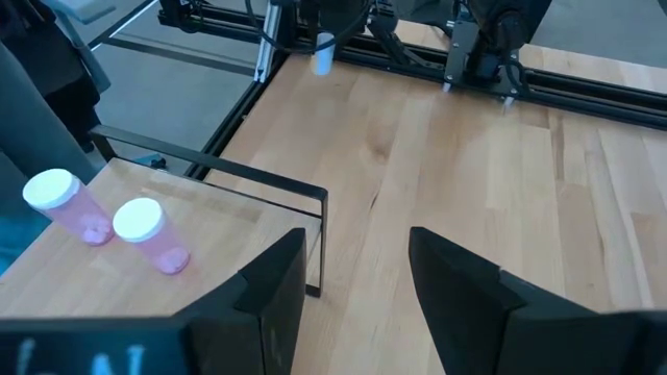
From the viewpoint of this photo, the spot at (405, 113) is 22.1 in away.
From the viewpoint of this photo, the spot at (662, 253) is 16.4 in away.
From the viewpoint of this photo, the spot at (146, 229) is 7.6 in away.
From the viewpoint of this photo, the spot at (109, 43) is 81.5 in away.
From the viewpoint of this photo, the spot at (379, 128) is 21.2 in away.
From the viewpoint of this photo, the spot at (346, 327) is 14.1 in away.
